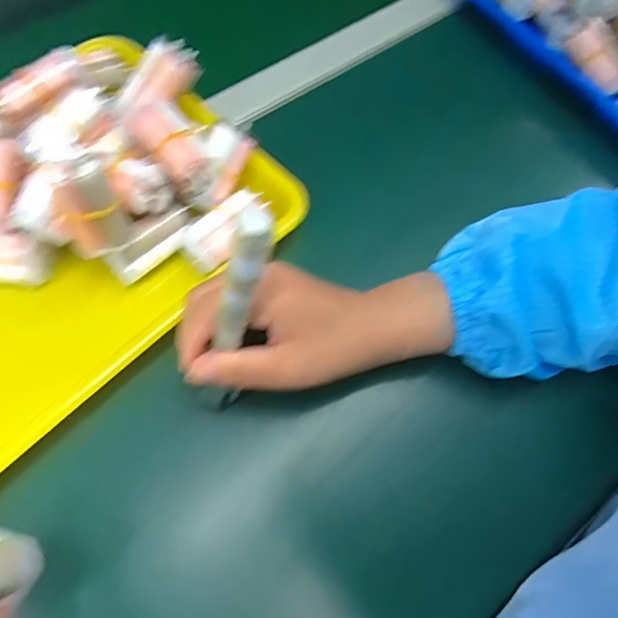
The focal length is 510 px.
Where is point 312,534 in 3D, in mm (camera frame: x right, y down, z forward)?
(3, 173, 387)

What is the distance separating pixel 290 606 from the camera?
371 millimetres

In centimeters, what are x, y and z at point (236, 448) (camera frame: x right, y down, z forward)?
(-5.6, 10.9, 39.4)

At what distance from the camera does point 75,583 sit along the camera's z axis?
345mm

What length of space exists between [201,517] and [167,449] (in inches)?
2.28

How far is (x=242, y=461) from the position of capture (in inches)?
15.56

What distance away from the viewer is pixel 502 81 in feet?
1.62

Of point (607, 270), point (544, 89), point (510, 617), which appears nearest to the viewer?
point (510, 617)

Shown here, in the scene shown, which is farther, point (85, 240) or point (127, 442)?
point (127, 442)

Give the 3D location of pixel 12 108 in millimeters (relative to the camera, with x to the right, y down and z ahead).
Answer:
(-205, -139, 349)

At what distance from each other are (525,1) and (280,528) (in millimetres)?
587

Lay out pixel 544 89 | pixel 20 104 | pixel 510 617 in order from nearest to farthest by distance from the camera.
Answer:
pixel 510 617, pixel 20 104, pixel 544 89

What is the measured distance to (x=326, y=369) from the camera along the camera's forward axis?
0.30 metres

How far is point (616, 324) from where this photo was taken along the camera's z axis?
0.31 metres

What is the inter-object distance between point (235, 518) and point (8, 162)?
0.30 m

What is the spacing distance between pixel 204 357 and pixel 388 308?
118mm

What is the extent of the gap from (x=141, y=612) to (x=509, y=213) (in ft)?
1.23

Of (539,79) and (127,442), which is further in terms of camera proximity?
(539,79)

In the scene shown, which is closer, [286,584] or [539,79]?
[286,584]

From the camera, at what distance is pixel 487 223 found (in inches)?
13.73

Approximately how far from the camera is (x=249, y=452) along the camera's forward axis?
39.5 cm

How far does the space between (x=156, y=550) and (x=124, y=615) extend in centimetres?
4.4

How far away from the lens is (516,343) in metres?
0.32
